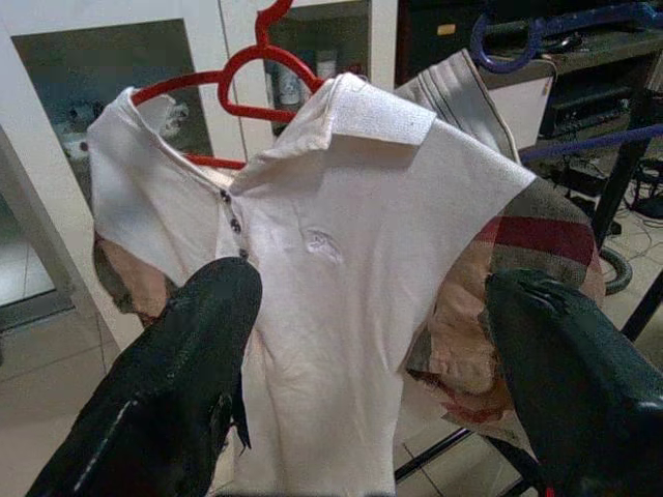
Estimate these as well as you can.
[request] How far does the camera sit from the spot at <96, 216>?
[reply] Its depth is about 330 millimetres.
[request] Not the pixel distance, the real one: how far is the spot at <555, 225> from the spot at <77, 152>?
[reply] Roughly 765 millimetres in a straight line.
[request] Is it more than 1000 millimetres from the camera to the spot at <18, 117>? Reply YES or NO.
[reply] NO
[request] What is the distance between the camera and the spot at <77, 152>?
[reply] The spot at <77, 152> sits about 718 millimetres away.
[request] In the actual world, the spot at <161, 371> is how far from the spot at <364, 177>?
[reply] I get 216 millimetres.
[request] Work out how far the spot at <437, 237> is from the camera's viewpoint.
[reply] It's about 262 millimetres away.
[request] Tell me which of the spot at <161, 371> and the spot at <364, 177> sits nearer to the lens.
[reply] That would be the spot at <161, 371>.
